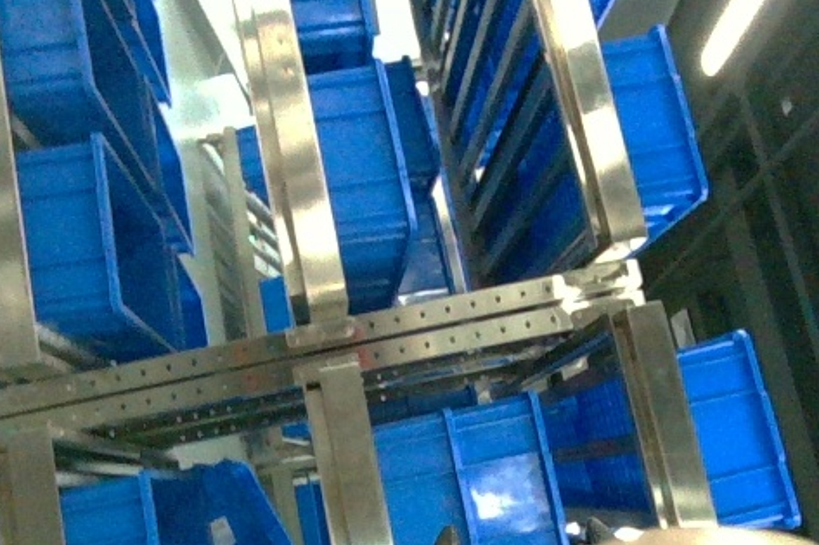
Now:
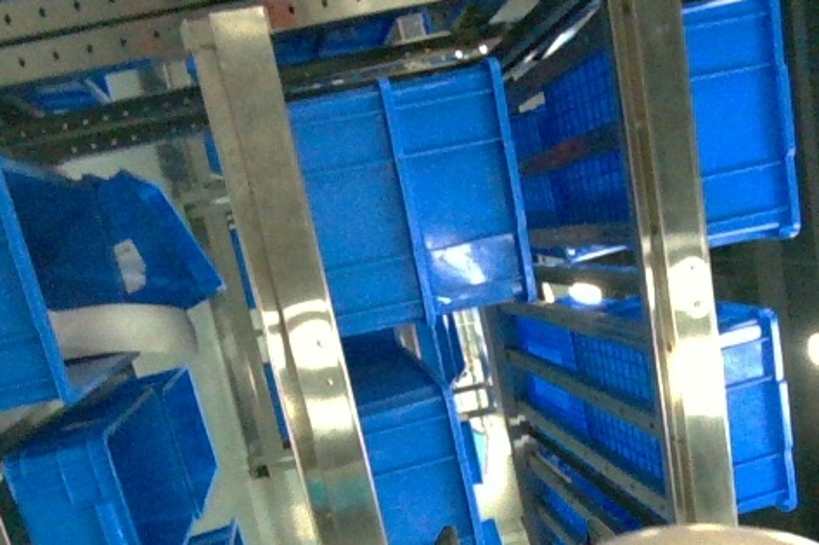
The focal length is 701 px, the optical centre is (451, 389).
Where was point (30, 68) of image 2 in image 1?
[178, 400]
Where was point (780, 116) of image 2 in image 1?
[768, 430]
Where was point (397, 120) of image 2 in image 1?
[457, 439]
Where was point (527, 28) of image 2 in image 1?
[558, 355]
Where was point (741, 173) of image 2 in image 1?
[743, 474]
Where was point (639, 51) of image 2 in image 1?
[647, 386]
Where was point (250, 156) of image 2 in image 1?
[342, 471]
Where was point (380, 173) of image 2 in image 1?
[443, 481]
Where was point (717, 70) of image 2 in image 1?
[712, 395]
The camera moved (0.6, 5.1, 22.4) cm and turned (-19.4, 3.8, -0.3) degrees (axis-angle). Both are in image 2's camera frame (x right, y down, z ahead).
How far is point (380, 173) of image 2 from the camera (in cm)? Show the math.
Match in image 1: (443, 481)
Lens distortion: small
Corrected for the turn = (443, 481) rotated by (19.4, -3.8, 0.3) degrees = (396, 241)
Parallax in y = 241 - 173 = 68 px
Pixels from centre = 241 - 389 = -148 px
Depth = (focal length × move down - pixels from centre × move ahead) / parallax = (701 × 5.1 - (-148) × 22.4) / 68 = (3575.1 - (-3315.2)) / 68 = 6890.3 / 68 = 101.3 cm
